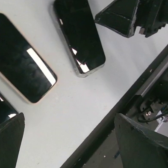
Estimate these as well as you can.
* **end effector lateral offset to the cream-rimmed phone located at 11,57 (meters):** left 0.094
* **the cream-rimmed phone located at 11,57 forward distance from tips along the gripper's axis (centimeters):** 14.1
